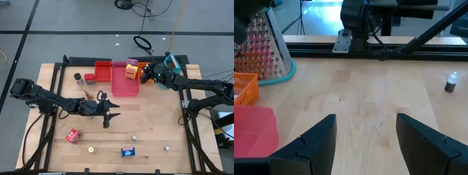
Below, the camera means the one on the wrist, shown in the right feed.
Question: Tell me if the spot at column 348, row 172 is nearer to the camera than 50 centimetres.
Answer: yes

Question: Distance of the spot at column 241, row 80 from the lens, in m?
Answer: approximately 0.414 metres

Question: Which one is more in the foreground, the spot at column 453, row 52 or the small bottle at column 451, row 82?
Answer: the small bottle at column 451, row 82

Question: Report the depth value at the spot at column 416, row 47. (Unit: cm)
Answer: approximately 51.1 centimetres

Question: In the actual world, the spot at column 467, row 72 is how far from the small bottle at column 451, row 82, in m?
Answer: approximately 0.115 metres

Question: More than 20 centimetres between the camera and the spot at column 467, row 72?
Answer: yes

